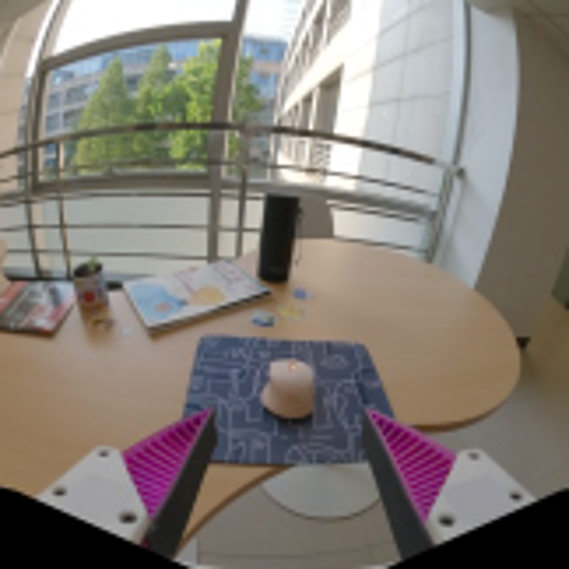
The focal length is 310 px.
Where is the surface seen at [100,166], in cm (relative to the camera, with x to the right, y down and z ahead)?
(-121.1, -79.2, 164.6)

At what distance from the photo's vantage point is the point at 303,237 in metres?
1.49

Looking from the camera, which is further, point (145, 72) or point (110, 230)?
point (110, 230)

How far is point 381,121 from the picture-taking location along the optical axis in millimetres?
2539

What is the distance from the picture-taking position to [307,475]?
1.01 m

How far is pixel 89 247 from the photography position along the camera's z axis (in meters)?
1.86

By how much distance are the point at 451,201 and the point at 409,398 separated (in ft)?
6.15

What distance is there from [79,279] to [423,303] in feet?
2.65

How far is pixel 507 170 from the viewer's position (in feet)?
4.28

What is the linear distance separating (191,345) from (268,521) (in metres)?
0.81

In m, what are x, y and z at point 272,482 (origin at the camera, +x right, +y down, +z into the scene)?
(-0.048, 0.736, 0.972)

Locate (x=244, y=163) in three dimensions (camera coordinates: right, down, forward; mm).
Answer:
(-234, -705, 1680)

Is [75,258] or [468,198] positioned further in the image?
[75,258]

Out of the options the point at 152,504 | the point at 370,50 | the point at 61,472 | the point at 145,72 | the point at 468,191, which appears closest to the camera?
the point at 152,504

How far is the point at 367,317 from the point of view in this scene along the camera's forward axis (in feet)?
2.15

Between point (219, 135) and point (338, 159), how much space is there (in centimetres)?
79.0

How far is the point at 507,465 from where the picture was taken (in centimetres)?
101.5

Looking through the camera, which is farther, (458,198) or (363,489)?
(458,198)

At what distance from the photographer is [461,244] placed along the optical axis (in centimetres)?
176.5

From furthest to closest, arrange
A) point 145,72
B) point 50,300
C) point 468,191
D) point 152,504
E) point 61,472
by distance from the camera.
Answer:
1. point 468,191
2. point 145,72
3. point 50,300
4. point 61,472
5. point 152,504

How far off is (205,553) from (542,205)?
2515 millimetres

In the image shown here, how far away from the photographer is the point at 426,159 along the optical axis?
1725 mm

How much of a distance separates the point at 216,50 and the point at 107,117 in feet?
2.61
